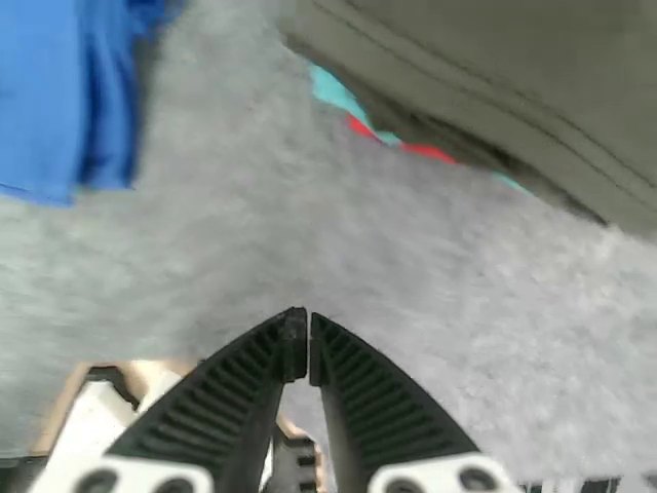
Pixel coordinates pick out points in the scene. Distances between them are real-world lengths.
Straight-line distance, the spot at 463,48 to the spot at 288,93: 82 millimeters.
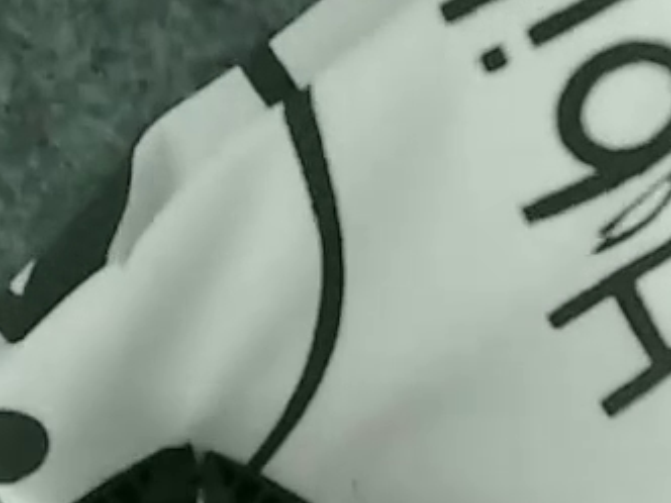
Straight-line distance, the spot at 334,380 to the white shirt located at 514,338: 24 millimeters.
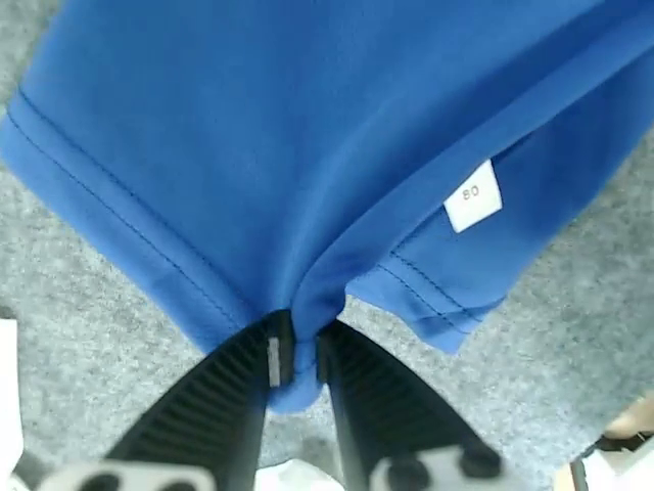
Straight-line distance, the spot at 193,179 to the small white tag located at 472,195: 86 millimeters.
